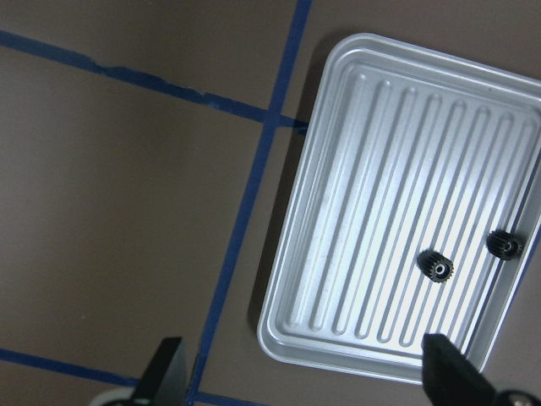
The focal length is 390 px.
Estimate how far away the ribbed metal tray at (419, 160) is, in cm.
30.8
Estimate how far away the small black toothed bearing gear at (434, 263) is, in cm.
33.0
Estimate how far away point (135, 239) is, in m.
0.30
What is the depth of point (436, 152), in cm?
30.4
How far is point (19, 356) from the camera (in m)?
0.32
